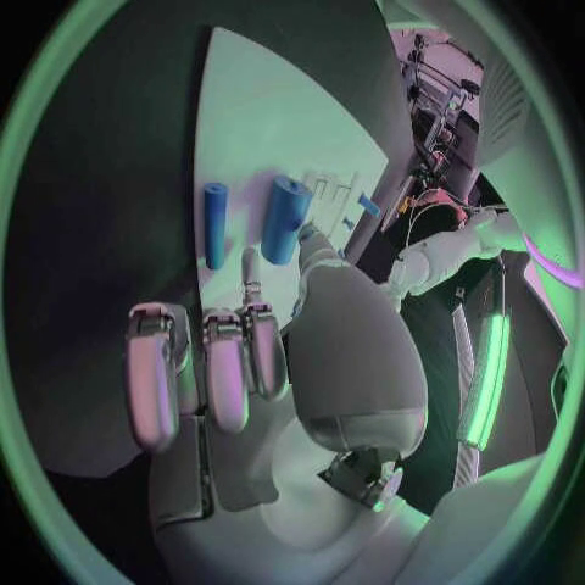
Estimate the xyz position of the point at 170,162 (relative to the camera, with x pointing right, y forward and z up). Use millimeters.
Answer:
(-64, 65, 56)

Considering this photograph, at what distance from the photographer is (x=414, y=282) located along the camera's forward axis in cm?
35.9

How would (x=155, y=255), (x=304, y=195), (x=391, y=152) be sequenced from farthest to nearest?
(x=391, y=152), (x=304, y=195), (x=155, y=255)

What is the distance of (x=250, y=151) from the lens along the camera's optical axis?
0.09 metres

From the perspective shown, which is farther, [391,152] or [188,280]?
[391,152]

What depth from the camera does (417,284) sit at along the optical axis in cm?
35.9

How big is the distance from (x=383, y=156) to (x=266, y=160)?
0.940ft

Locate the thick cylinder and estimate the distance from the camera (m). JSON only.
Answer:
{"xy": [285, 219], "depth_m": 0.125}

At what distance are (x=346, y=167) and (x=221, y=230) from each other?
0.18 m

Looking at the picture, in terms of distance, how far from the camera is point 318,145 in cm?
13.1

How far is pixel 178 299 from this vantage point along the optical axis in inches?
4.90

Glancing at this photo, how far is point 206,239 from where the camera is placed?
107 mm

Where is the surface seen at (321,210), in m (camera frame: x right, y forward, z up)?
(0.039, 0.179, 0.076)

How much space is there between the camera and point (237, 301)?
0.629 feet

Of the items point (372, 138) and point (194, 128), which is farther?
point (372, 138)

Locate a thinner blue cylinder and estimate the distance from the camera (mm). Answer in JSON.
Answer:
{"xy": [215, 223], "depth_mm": 99}

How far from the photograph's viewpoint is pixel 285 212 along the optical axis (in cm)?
12.1

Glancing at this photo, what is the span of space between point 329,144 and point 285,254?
0.10 m

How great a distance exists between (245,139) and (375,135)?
0.22 metres
